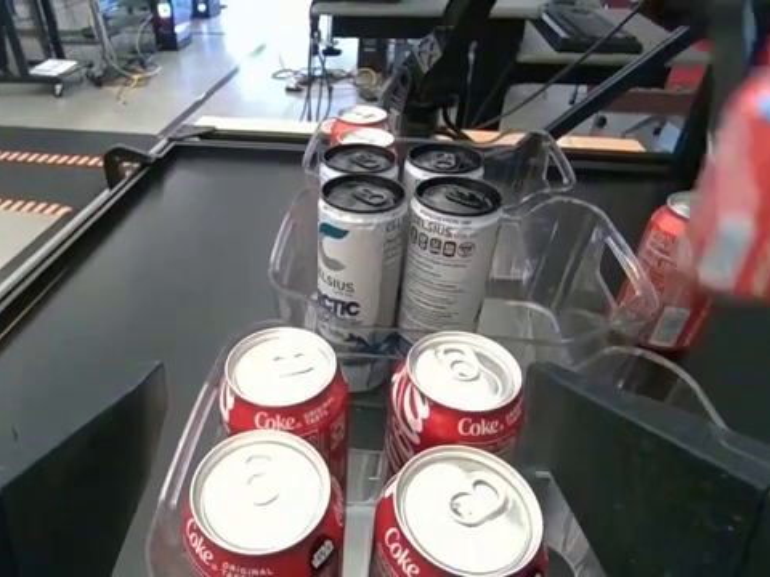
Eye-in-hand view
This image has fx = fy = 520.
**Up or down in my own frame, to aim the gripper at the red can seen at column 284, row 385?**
For pointing at the red can seen at column 284, row 385, the required vertical shift in the gripper frame is down.

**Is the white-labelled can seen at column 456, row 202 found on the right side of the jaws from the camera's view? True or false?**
True

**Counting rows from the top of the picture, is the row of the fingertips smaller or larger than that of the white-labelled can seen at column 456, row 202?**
The row number is larger for the fingertips.

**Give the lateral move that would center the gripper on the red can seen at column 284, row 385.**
Relative to the jaws, the side-to-side position of the red can seen at column 284, row 385 is 22 millimeters to the left.

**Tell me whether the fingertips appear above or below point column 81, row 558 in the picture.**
In the picture, the fingertips are above point column 81, row 558.

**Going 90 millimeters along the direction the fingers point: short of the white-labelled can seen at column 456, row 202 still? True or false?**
True

